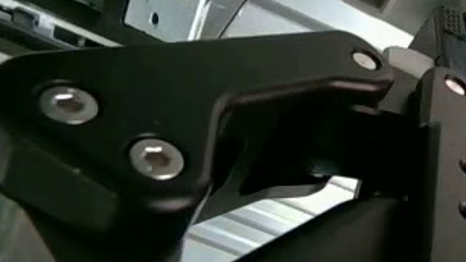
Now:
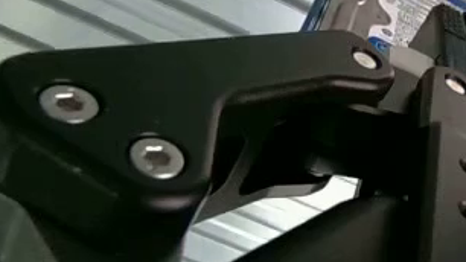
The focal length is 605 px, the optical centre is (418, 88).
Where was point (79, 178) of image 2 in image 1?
on the gripper
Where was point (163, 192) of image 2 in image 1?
on the gripper
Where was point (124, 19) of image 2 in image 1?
hidden
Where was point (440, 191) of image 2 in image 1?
on the gripper
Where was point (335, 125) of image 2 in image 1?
on the gripper
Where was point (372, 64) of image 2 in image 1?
on the gripper
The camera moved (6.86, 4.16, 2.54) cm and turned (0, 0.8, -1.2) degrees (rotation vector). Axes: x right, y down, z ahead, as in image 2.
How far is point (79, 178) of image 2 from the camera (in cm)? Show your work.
Same point in image 1: it moves with the camera, so can't triangulate
Depth by eye ~ 6.6 cm
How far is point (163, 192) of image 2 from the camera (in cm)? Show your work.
Same point in image 1: it moves with the camera, so can't triangulate
Depth by eye ~ 6.8 cm
